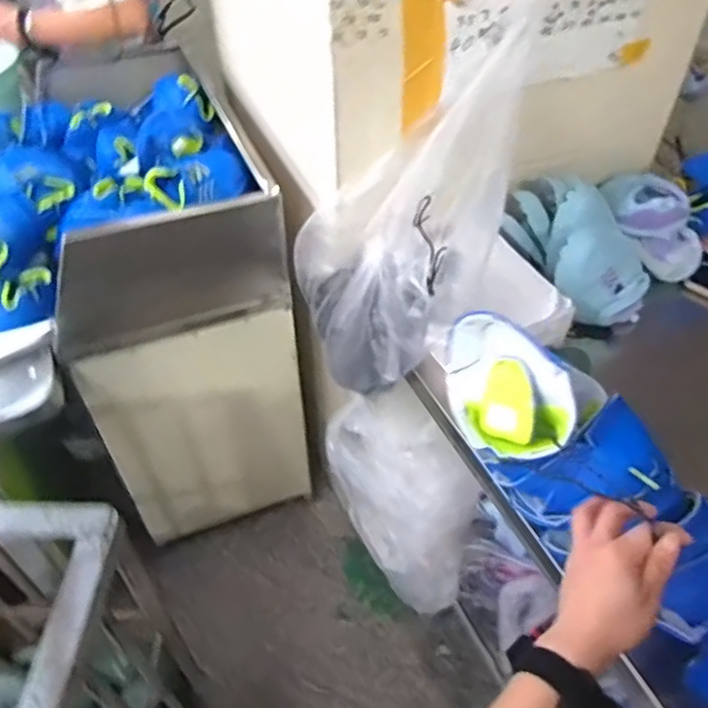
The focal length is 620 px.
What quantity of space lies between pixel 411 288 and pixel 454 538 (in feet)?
1.639

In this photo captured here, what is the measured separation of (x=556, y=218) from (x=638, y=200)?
15.7 centimetres

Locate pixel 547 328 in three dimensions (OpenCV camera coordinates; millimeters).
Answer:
(266, -35, 847)

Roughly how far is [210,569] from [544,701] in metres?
1.196

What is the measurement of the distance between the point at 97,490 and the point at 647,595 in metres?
1.226

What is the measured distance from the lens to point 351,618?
4.665 feet

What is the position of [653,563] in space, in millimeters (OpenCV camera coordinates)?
(223, 156, 458)

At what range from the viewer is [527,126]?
4.034 feet

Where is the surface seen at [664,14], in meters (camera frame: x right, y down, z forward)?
(0.498, -0.545, 0.989)

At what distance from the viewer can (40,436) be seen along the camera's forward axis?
1.371m

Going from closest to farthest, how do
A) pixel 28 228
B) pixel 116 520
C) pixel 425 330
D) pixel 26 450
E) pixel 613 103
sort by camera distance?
pixel 116 520 → pixel 425 330 → pixel 28 228 → pixel 613 103 → pixel 26 450

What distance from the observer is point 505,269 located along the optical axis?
906 mm

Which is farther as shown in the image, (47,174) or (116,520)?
(47,174)

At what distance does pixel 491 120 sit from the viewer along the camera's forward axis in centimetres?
82.7

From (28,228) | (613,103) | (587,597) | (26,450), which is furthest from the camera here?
(26,450)

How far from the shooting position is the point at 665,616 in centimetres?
63.2

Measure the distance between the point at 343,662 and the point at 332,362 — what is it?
736 millimetres

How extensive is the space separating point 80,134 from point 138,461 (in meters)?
0.687

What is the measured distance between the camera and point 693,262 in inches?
41.10

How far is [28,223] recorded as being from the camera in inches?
39.75

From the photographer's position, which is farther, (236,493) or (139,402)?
(236,493)

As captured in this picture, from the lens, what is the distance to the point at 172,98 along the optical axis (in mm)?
1246

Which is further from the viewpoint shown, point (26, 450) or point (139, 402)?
point (26, 450)
